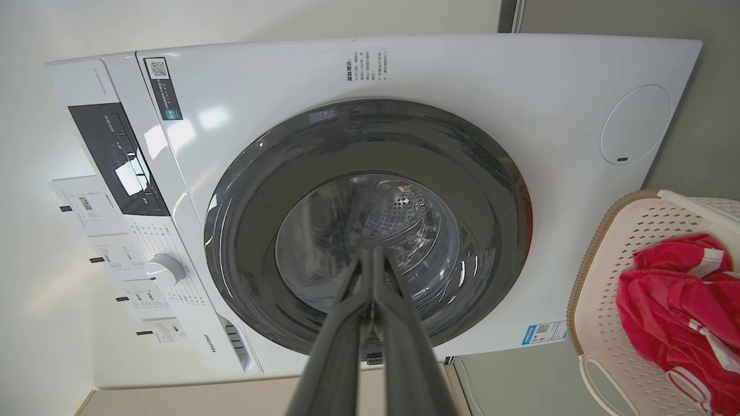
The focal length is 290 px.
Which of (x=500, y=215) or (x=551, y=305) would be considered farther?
(x=551, y=305)

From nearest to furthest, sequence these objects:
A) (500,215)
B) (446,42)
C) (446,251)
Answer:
1. (446,42)
2. (500,215)
3. (446,251)

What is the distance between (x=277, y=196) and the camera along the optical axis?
0.368m

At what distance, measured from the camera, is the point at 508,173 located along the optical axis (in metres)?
0.357

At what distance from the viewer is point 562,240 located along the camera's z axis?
1.521ft

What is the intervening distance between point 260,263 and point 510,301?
0.457 meters

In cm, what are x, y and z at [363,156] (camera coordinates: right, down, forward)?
(-0.6, -6.3, 33.6)

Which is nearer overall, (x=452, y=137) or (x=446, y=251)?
(x=452, y=137)

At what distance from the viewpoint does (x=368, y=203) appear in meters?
0.452

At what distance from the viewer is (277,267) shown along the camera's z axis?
45.0cm

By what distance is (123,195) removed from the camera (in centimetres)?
39.7

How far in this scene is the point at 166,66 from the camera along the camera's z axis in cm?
31.2

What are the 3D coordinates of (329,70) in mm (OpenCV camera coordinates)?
(-46, -160, 323)

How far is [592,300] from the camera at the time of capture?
429mm

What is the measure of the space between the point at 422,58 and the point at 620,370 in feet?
1.704

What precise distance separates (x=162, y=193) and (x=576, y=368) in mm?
893

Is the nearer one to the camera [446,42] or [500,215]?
[446,42]

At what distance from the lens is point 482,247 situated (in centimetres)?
43.8

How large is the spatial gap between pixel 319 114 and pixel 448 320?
1.392 ft

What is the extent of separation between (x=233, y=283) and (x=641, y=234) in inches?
23.13

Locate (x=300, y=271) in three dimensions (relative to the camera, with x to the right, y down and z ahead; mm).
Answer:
(-117, 108, 480)

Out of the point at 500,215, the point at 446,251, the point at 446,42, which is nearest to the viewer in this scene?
the point at 446,42

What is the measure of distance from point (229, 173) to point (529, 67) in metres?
0.383
